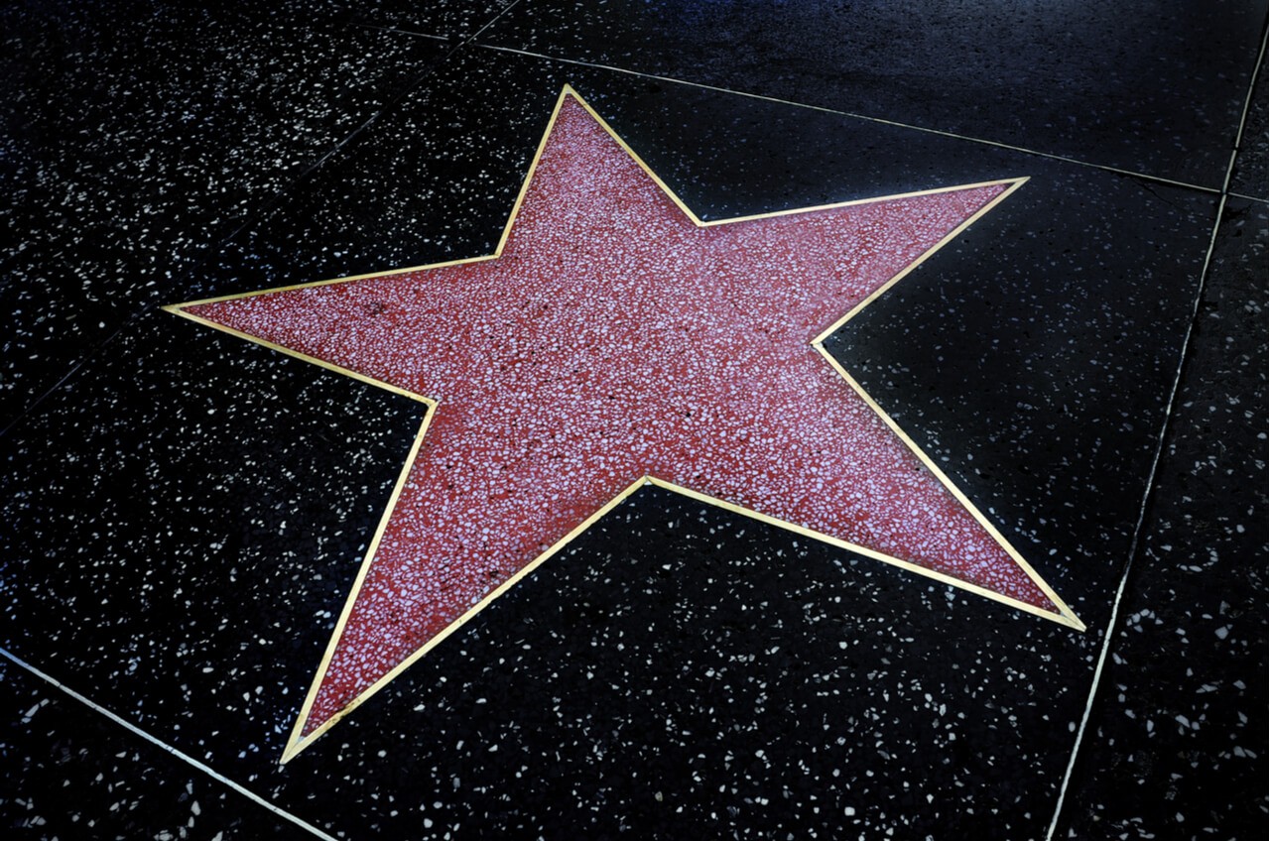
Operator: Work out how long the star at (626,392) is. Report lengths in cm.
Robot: 78.0 cm
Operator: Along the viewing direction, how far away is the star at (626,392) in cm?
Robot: 109.0 cm
